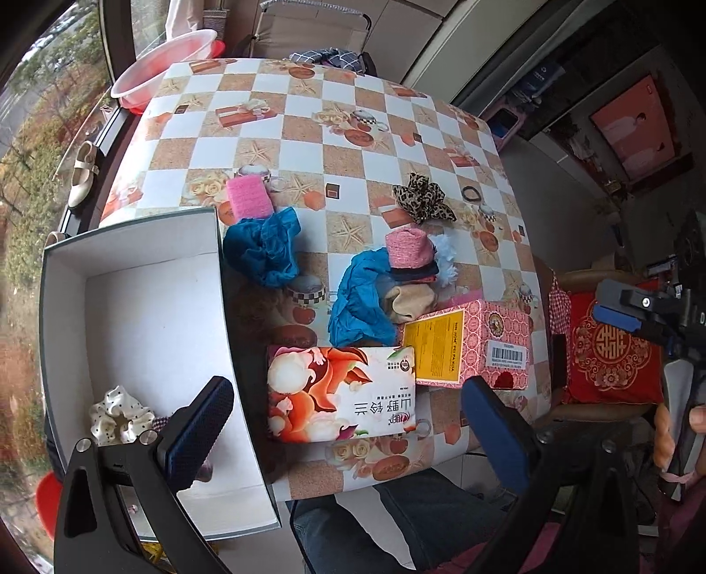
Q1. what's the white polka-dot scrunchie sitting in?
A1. The big open box

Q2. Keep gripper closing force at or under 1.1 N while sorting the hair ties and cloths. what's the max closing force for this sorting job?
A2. The closing force limit is 1.1 N.

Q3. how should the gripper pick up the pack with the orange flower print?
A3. Grip it gently across its narrow sides so the soft pack doesn't get crushed.

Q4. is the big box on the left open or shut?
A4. It's open, with no lid on it.

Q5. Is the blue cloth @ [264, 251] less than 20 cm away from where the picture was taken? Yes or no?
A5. No.

